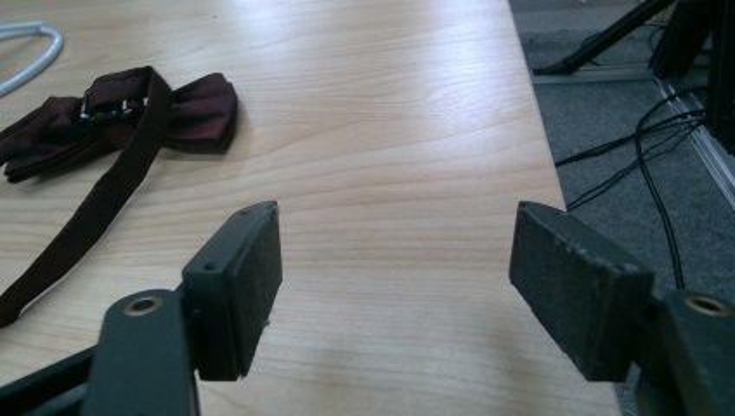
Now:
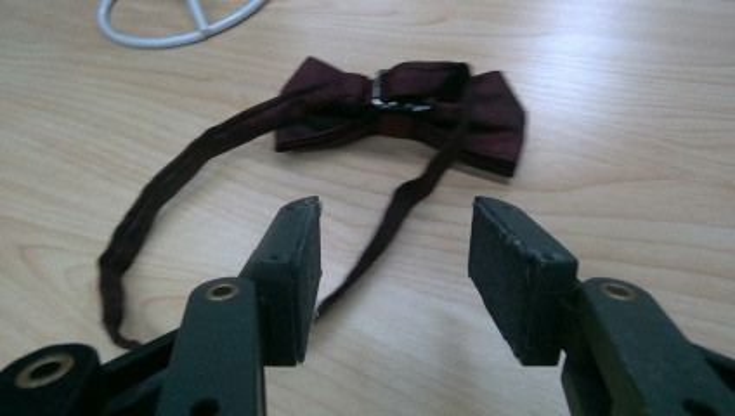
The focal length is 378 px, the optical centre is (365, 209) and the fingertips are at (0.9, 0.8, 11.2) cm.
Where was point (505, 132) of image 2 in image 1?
[215, 118]
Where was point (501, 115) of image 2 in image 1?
[212, 105]
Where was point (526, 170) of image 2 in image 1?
[237, 145]
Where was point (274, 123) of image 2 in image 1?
[5, 156]
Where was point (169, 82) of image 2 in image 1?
out of view
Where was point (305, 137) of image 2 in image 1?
[33, 162]
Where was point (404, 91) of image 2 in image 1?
[101, 99]
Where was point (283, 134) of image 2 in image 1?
[13, 164]
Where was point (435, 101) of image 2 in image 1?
[134, 103]
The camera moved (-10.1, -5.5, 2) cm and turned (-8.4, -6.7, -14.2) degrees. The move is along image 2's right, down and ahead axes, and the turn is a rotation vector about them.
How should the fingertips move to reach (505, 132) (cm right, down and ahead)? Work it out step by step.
Same point in image 1: (215, 118)
Lens distortion: small
Corrected for the turn = (215, 118) rotated by (8.4, 6.7, 14.2) degrees = (291, 32)
Parallax in x = 291 - 505 = -214 px
Pixels from centre = 291 - 365 = -74 px
Depth = (focal length * move right - pixels from centre * move ahead) / parallax = (378 * (-10.1) - (-74) * 2) / (-214) = (-3817.8 - (-148)) / (-214) = -3669.8 / (-214) = 17.1 cm
Right of the camera = (x - centre x) * depth / focal length = (505 - 365) * 17.1 / 378 = 6.3 cm
Down from the camera = (y - centre y) * depth / focal length = (132 - 209) * 17.1 / 378 = -3.5 cm
From the fingertips = (right, down, depth) - fingertips = (6.3, -3.5, 17.1) - (0.9, 0.8, 11.2) = (5.4, -4.3, 5.9) cm
Is that point where the fingertips would close? no
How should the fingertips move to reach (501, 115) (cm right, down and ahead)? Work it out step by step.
Same point in image 1: (212, 105)
Lens distortion: small
Corrected for the turn = (212, 105) rotated by (8.4, 6.7, 14.2) degrees = (291, 17)
Parallax in x = 291 - 501 = -210 px
Pixels from centre = 291 - 365 = -74 px
Depth = (focal length * move right - pixels from centre * move ahead) / parallax = (378 * (-10.1) - (-74) * 2) / (-210) = (-3817.8 - (-148)) / (-210) = -3669.8 / (-210) = 17.5 cm
Right of the camera = (x - centre x) * depth / focal length = (501 - 365) * 17.5 / 378 = 6.3 cm
Down from the camera = (y - centre y) * depth / focal length = (115 - 209) * 17.5 / 378 = -4.4 cm
From the fingertips = (right, down, depth) - fingertips = (6.3, -4.4, 17.5) - (0.9, 0.8, 11.2) = (5.4, -5.2, 6.3) cm
Is that point where the fingertips would close? no
